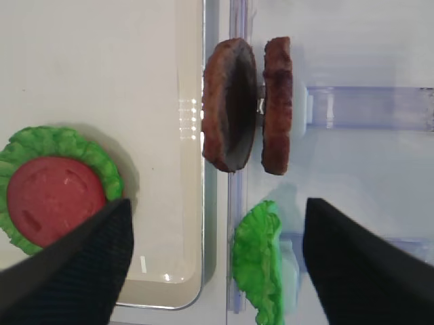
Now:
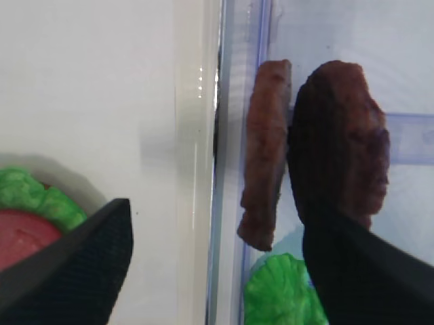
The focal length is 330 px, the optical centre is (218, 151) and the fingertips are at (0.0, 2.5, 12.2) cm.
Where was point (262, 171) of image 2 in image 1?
[210, 102]
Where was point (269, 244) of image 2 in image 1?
[223, 159]
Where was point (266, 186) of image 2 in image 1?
[212, 113]
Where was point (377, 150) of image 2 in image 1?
[281, 82]
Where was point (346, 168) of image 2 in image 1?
[265, 99]
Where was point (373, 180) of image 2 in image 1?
[280, 103]
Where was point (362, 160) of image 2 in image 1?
[272, 89]
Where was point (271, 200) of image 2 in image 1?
[218, 123]
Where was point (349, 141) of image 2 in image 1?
[265, 79]
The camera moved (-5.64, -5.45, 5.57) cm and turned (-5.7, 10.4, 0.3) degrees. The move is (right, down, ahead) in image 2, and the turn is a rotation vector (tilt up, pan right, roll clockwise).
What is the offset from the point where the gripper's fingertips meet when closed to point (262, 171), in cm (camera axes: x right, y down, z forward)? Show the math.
In image 1: (210, 102)
Lens distortion: small
Corrected for the turn = (210, 102) rotated by (5.7, -10.4, -0.3) degrees = (148, 66)
Parallax in x = 148 - 262 = -114 px
Pixels from centre = 148 - 218 = -70 px
Depth = (focal length * move right - pixels from centre * move ahead) / parallax = (330 * (-5.64) - (-70) * 5.57) / (-114) = (-1861.2 - (-389.9)) / (-114) = -1471.3 / (-114) = 12.9 cm
Right of the camera = (x - centre x) * depth / focal length = (262 - 218) * 12.9 / 330 = 1.7 cm
Down from the camera = (y - centre y) * depth / focal length = (171 - 151) * 12.9 / 330 = 0.8 cm
Offset = (right, down, depth) - fingertips = (1.7, 0.8, 12.9) - (0.0, 2.5, 12.2) = (1.7, -1.7, 0.7) cm
Between the fingers? maybe
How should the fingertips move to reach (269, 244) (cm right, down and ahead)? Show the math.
In image 1: (223, 159)
Lens distortion: small
Corrected for the turn = (223, 159) rotated by (5.7, -10.4, -0.3) degrees = (162, 126)
Parallax in y = 126 - 244 = -118 px
Pixels from centre = 126 - 151 = -25 px
Depth = (focal length * move down - pixels from centre * move ahead) / parallax = (330 * (-5.45) - (-25) * 5.57) / (-118) = (-1798.5 - (-139.25)) / (-118) = -1659.25 / (-118) = 14.1 cm
Right of the camera = (x - centre x) * depth / focal length = (269 - 218) * 14.1 / 330 = 2.2 cm
Down from the camera = (y - centre y) * depth / focal length = (244 - 151) * 14.1 / 330 = 4.0 cm
Offset = (right, down, depth) - fingertips = (2.2, 4.0, 14.1) - (0.0, 2.5, 12.2) = (2.2, 1.5, 1.9) cm
Between the fingers? no
